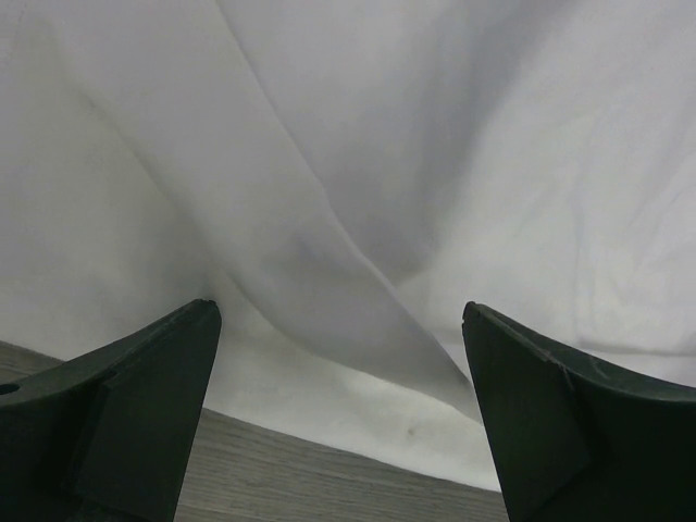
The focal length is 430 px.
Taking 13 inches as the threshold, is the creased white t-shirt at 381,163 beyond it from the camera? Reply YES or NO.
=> NO
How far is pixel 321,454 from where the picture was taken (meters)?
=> 0.179 meters
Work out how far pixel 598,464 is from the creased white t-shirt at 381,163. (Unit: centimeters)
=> 12.1 centimeters
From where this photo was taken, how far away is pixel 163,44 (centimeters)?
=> 13.3 centimeters
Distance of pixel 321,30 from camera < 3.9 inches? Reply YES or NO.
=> NO
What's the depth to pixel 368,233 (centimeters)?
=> 16.7 centimeters
